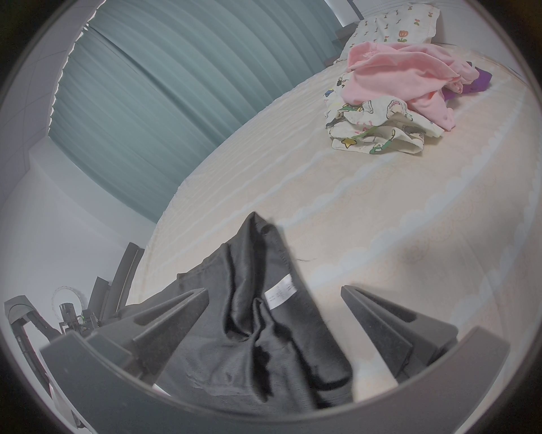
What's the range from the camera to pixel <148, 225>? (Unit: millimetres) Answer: 1858 millimetres
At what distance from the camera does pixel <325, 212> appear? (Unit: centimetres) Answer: 14.3 centimetres
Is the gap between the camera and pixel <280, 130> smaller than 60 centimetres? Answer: yes
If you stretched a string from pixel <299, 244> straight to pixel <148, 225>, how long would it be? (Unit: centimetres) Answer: 257.7 centimetres
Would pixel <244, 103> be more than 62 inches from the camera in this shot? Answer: no
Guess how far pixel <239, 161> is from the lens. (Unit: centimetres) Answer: 42.4 centimetres
